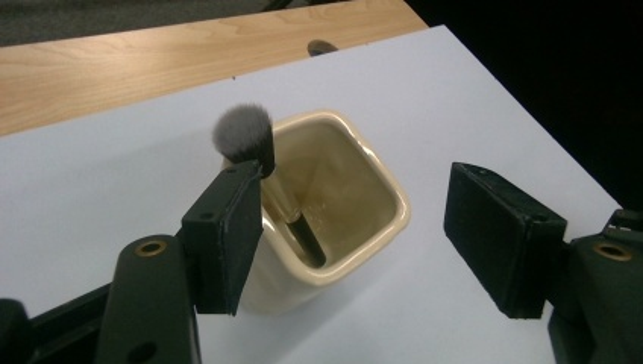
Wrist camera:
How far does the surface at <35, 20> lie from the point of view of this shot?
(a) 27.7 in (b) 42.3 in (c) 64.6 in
b
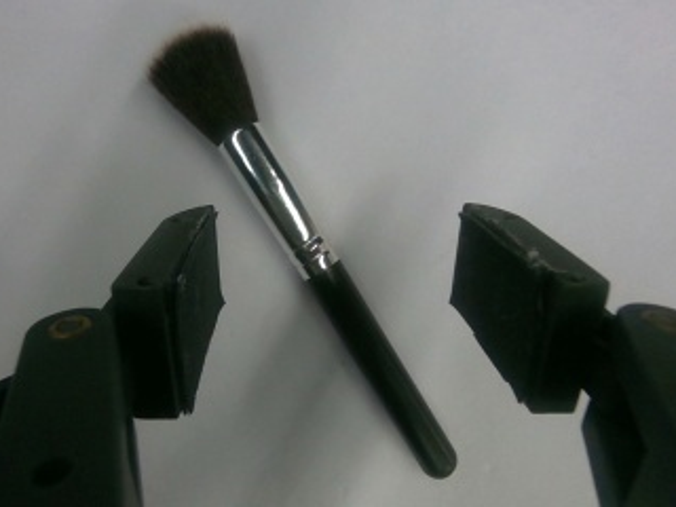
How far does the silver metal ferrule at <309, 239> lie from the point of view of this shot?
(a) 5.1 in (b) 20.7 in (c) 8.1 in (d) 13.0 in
a
